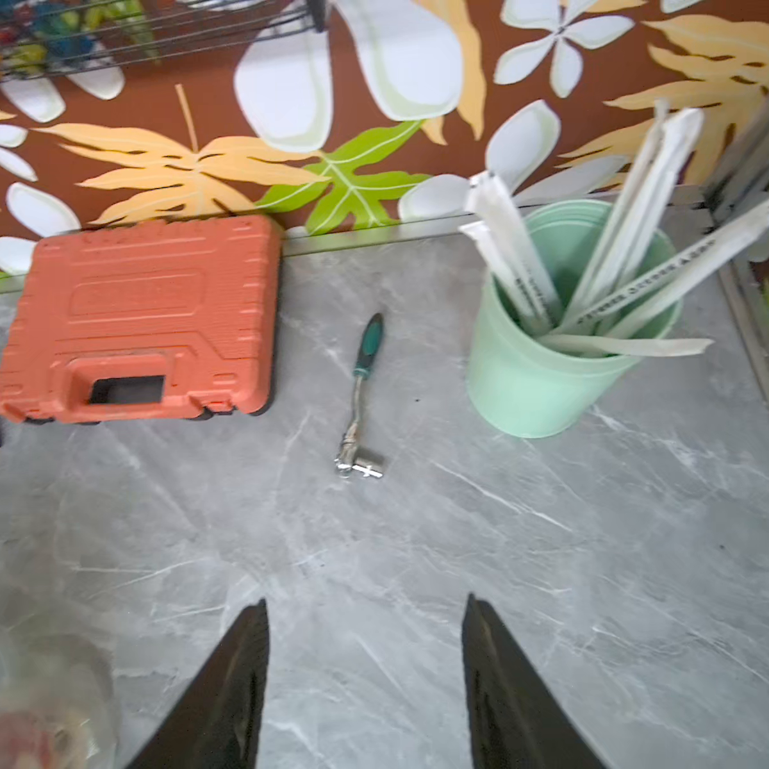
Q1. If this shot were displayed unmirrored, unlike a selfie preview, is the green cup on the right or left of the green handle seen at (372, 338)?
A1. right

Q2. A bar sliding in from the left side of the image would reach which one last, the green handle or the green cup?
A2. the green cup

